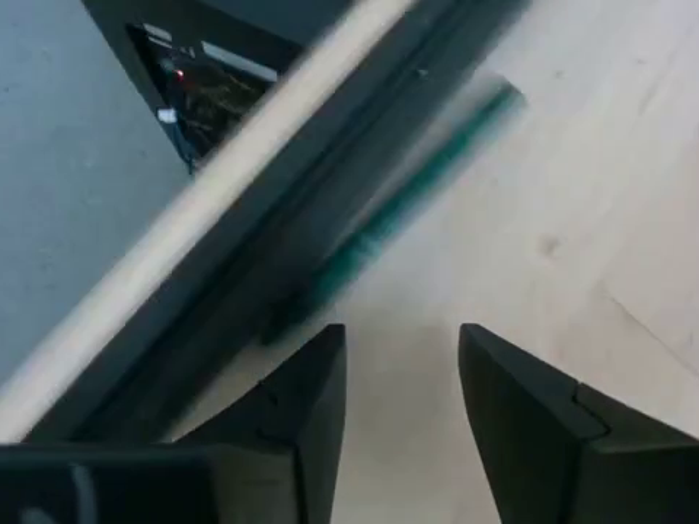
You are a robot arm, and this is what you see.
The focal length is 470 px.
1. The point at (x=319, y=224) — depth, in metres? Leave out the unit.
0.097
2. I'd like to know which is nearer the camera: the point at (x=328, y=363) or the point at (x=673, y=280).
point at (x=328, y=363)
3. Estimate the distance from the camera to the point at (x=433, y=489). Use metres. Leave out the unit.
0.108
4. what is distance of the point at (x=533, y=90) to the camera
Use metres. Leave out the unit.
0.120
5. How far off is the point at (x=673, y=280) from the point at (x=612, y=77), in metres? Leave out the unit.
0.057
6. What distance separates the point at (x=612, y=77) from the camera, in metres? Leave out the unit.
0.125
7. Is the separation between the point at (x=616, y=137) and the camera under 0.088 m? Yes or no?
No.
